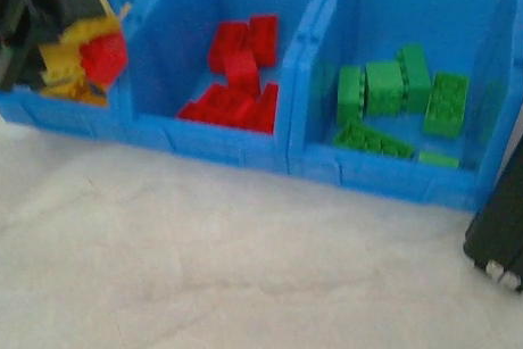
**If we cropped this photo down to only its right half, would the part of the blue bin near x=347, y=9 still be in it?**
yes

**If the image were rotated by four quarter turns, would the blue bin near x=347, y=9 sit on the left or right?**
right

